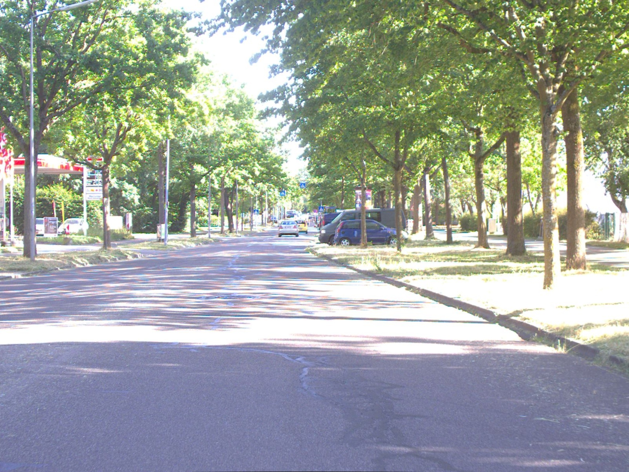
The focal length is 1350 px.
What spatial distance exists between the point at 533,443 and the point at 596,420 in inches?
52.2

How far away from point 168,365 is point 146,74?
3742 cm

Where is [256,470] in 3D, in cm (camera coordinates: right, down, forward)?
(-35, 142, 820)

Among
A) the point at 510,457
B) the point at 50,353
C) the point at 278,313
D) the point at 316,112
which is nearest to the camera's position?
the point at 510,457

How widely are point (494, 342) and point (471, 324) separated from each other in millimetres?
2717

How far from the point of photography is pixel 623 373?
45.5 feet

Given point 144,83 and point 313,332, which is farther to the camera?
point 144,83

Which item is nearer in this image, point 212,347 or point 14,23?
point 212,347

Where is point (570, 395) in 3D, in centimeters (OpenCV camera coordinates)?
(228, 141, 1204)

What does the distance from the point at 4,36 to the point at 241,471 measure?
129 ft

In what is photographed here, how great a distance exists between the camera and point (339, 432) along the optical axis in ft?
31.3

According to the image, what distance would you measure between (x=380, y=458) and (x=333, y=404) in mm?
2473

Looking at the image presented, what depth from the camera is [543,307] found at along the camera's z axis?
2057cm

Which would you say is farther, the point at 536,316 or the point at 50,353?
the point at 536,316

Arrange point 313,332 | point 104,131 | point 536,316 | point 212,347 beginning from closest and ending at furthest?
point 212,347 → point 313,332 → point 536,316 → point 104,131

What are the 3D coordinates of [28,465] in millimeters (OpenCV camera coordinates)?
(-1750, 1390, 8210)

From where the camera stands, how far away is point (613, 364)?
14.6 m

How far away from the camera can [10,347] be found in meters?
15.4

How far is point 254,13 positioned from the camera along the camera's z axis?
989 inches

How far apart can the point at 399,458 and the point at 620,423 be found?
8.13 ft

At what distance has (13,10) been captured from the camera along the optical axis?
46165 mm

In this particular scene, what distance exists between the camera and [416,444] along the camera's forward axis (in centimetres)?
919

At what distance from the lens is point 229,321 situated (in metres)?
19.4
